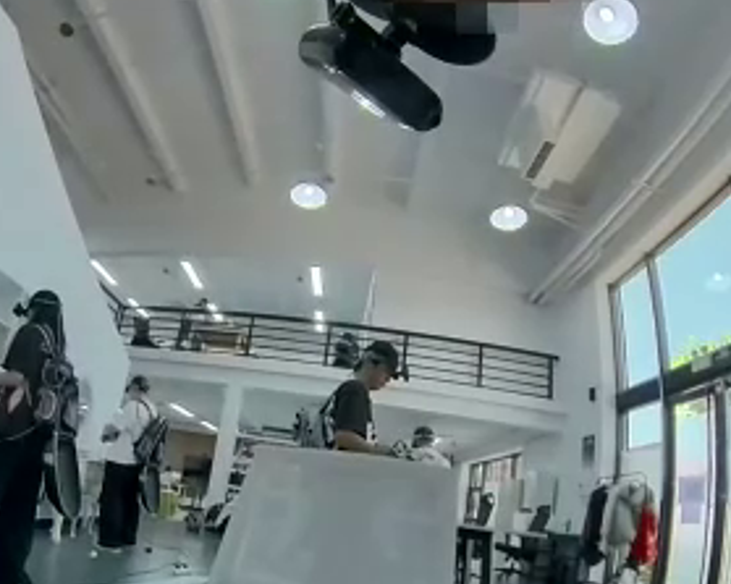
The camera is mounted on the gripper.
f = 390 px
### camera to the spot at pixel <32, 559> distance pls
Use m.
1.44 meters

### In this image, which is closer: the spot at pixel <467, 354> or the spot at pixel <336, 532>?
The spot at pixel <336, 532>

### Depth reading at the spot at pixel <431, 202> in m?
6.70 meters

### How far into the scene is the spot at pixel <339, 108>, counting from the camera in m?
5.52 meters

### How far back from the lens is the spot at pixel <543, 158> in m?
4.49 meters

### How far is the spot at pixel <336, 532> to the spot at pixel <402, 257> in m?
6.00 meters

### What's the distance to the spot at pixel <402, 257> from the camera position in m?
6.53 meters

